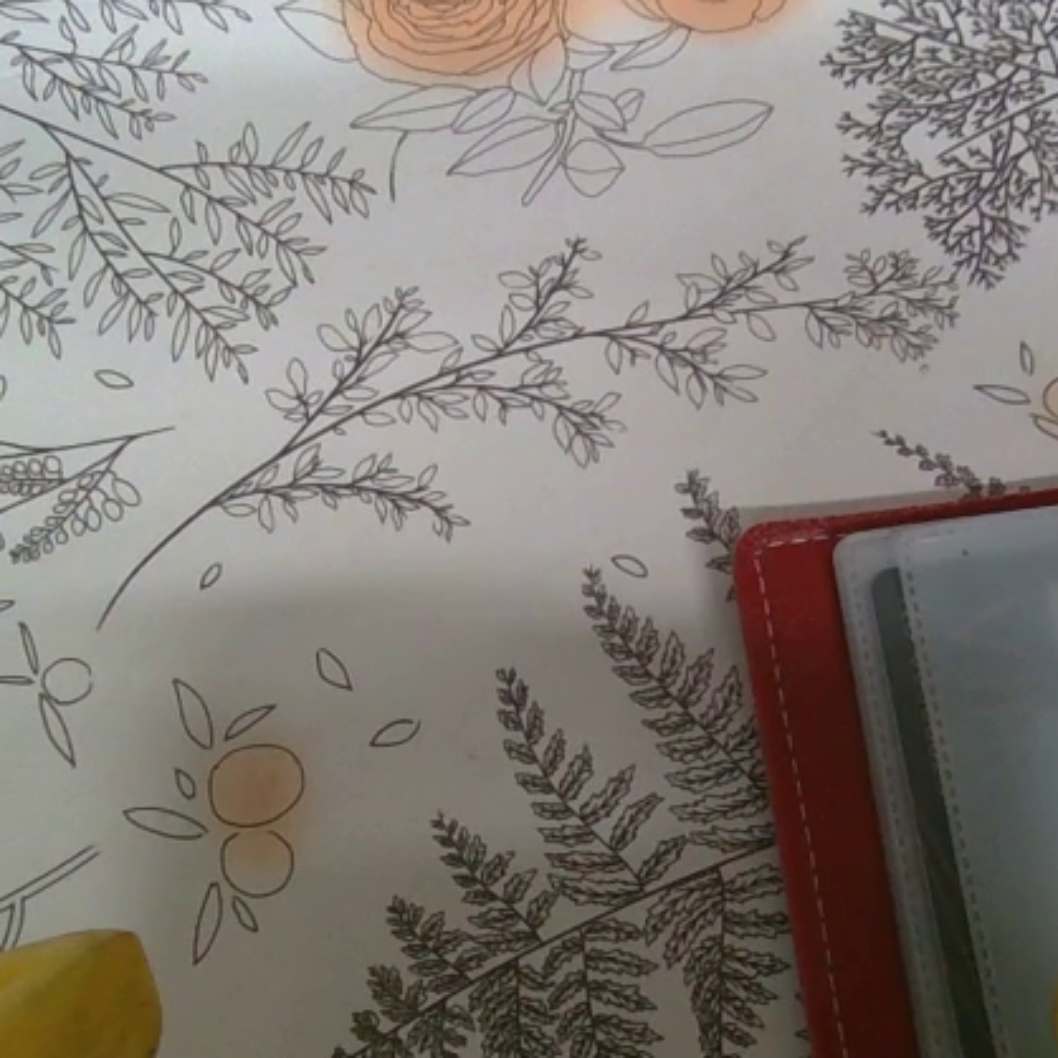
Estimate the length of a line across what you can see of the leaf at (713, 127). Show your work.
Real size: about 2.0 cm
Edge pixels: (643, 142), (767, 117)
Size in pixels = sqrt((767 - 643)^2 + (142 - 117)^2) = 126 px
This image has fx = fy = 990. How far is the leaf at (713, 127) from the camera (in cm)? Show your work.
Depth = focal length * real size / size in pixels = 990 * 2.0 / 126 = 15.7 cm
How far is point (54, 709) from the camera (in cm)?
13.3
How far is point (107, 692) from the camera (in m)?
0.134
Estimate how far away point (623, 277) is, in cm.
14.6
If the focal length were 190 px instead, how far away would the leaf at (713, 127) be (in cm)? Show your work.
Depth = focal length * real size / size in pixels = 190 * 2.0 / 126 = 3.0 cm
